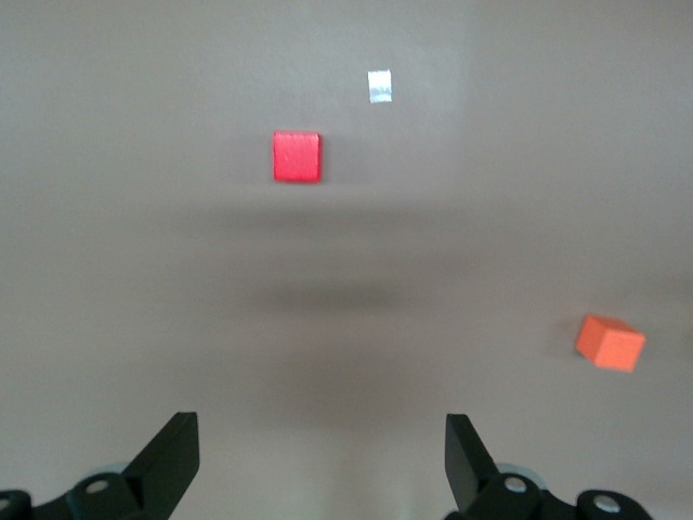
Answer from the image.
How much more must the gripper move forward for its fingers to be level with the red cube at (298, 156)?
11.2 in
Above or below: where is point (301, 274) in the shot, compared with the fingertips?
above
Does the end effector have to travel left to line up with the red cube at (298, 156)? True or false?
true
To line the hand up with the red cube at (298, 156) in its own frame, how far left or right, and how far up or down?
left by 1.7 in, up by 5.9 in
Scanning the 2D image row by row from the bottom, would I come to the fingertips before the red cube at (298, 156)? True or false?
true
